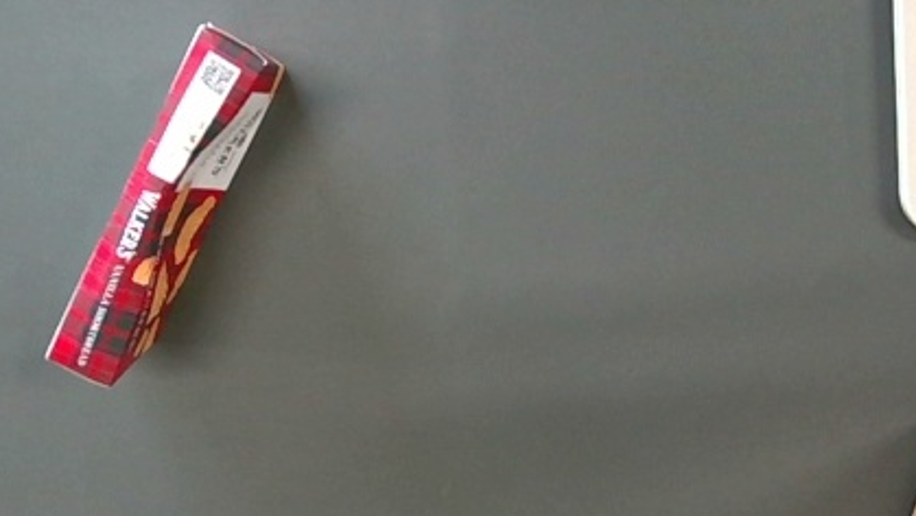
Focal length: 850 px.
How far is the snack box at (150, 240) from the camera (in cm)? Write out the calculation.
Physical span ≈ 21.1 cm
Edges: (85, 379), (243, 45)
Span in the image = √((243 − 85)² + (379 − 45)²) = 369 px
Distance from the camera = focal length × physical span / span in the image = 850 × 21.1 / 369 = 48.6 cm
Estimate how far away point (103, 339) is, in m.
0.485
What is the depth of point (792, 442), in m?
0.594
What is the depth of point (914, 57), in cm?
55.0
